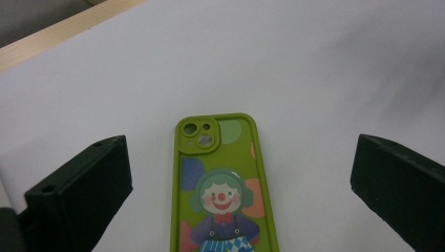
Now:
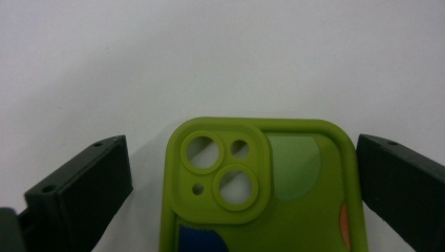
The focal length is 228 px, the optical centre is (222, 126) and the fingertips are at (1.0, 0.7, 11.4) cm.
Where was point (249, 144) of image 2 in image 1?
[210, 125]
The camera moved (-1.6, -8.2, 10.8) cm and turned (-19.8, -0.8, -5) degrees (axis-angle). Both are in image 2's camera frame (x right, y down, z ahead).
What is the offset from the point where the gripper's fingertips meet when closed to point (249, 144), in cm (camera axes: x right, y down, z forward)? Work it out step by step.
In image 1: (210, 125)
Lens distortion: small
Corrected for the turn = (210, 125) rotated by (19.8, 0.8, 5) degrees = (216, 42)
Shift in y = 42 - 144 = -102 px
Pixels from centre = 42 - 126 = -84 px
Depth = (focal length * move down - pixels from centre * move ahead) / shift = (228 * (-8.2) - (-84) * 10.8) / (-102) = (-1869.6 - (-907.2)) / (-102) = -962.4 / (-102) = 9.4 cm
Right of the camera = (x - centre x) * depth / focal length = (249 - 222) * 9.4 / 228 = 1.1 cm
Down from the camera = (y - centre y) * depth / focal length = (144 - 126) * 9.4 / 228 = 0.7 cm
Offset = (right, down, depth) - fingertips = (1.1, 0.7, 9.4) - (1.0, 0.7, 11.4) = (0.1, 0.0, -2.0) cm
Between the fingers? yes
